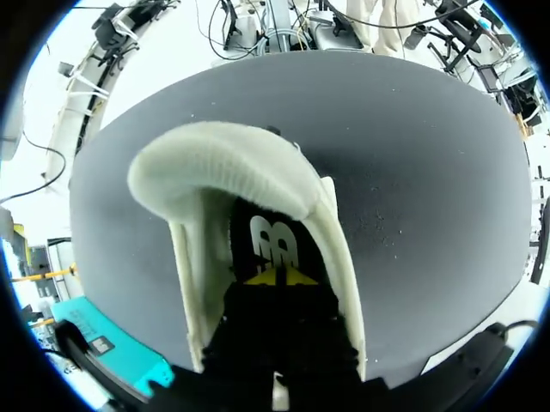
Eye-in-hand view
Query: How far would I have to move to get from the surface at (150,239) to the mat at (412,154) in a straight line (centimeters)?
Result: 28.6 cm
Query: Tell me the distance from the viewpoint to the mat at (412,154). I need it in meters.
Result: 0.130 m
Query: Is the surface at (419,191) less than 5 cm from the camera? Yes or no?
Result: no
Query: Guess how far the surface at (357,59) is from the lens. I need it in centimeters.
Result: 14.0 cm
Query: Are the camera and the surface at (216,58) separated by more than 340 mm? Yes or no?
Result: yes
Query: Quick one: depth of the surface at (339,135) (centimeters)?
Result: 14.1 cm
